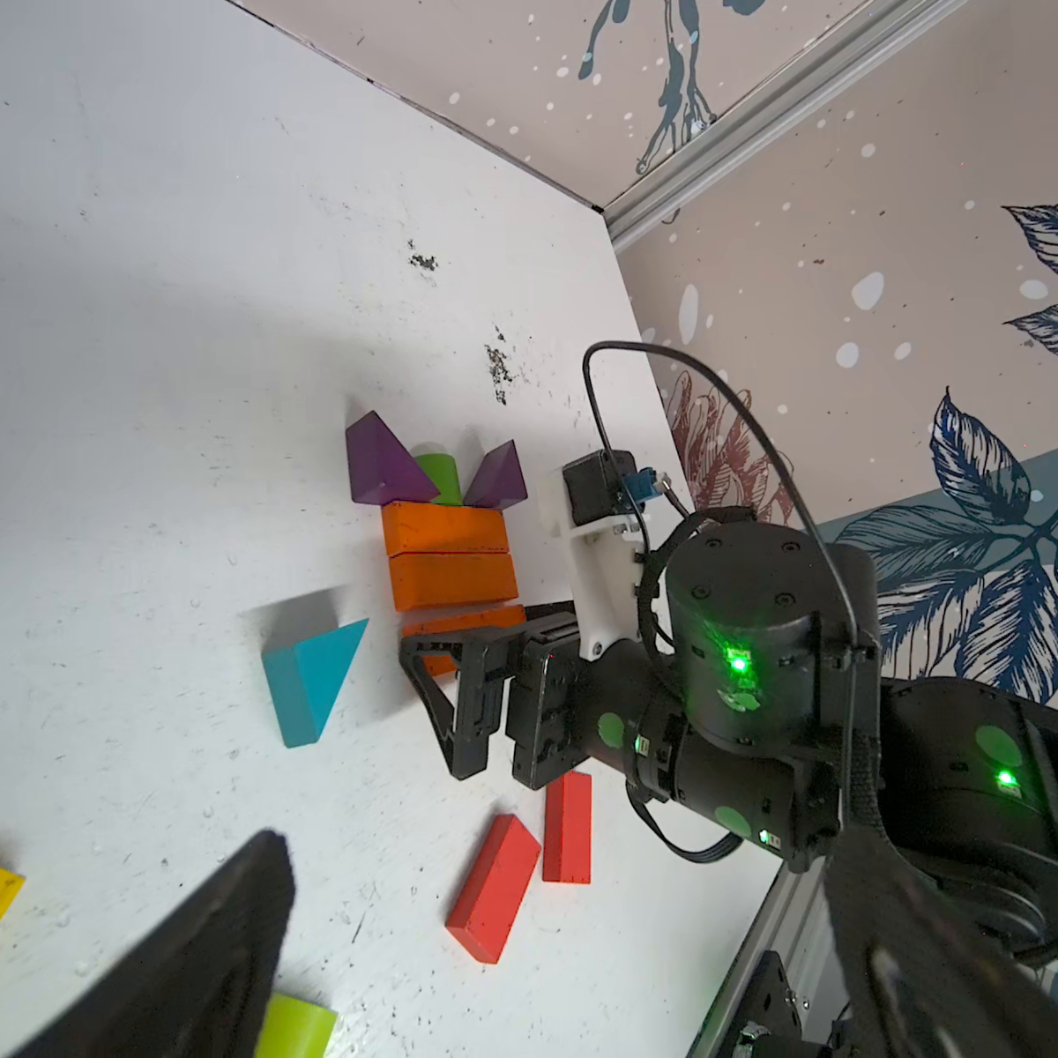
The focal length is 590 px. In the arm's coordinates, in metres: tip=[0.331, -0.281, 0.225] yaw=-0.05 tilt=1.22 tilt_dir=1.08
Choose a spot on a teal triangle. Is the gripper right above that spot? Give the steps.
Teal triangle: at (329, 651)
Where the gripper would land: (113, 878)
Gap right in the picture: about 0.047 m
Gap up in the picture: about 0.083 m
Picture right, in the arm's axes = (cos(yaw), sin(yaw)) = (cos(-0.05), sin(-0.05)) = (0.999, -0.050)
Picture up, in the arm's axes = (-sin(yaw), cos(yaw)) = (0.050, 0.999)
Move = gap right * picture right + gap up * picture up = 0.047 * (0.999, -0.050) + 0.083 * (0.050, 0.999) = (0.051, 0.081) m
Target = tip + move = (0.331, -0.281) + (0.051, 0.081) = (0.382, -0.200) m
Length of the move = sqrt(0.051^2 + 0.081^2) = 0.096 m
Lined up (within 0.02 m)? 0.096 >= 0.02, so no
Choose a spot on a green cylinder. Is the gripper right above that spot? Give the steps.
Green cylinder: at (300, 1023)
Where the gripper would land: (113, 878)
Gap right in the picture: about 0.074 m
Gap up in the picture: about -0.044 m
Picture right, in the arm's axes = (cos(yaw), sin(yaw)) = (cos(-0.05), sin(-0.05)) = (0.999, -0.050)
Picture up, in the arm's axes = (-sin(yaw), cos(yaw)) = (0.050, 0.999)
Move = gap right * picture right + gap up * picture up = 0.074 * (0.999, -0.050) + (-0.044) * (0.050, 0.999) = (0.072, -0.048) m
Target = tip + move = (0.331, -0.281) + (0.072, -0.048) = (0.403, -0.329) m
Length of the move = sqrt(0.072^2 + (-0.048)^2) = 0.087 m
Lined up (within 0.02 m)? 0.087 >= 0.02, so no
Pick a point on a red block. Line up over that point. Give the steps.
Red block: at (494, 890)
Where the gripper would land: (113, 878)
Gap right in the picture: about 0.173 m
Gap up in the picture: about -0.002 m
Picture right, in the arm's axes = (cos(yaw), sin(yaw)) = (cos(-0.05), sin(-0.05)) = (0.999, -0.050)
Picture up, in the arm's axes = (-sin(yaw), cos(yaw)) = (0.050, 0.999)
Move = gap right * picture right + gap up * picture up = 0.173 * (0.999, -0.050) + (-0.002) * (0.050, 0.999) = (0.173, -0.011) m
Target = tip + move = (0.331, -0.281) + (0.173, -0.011) = (0.504, -0.292) m
Length of the move = sqrt(0.173^2 + (-0.011)^2) = 0.173 m
Lined up before moving (within 0.02 m)? 0.173 >= 0.02, so no
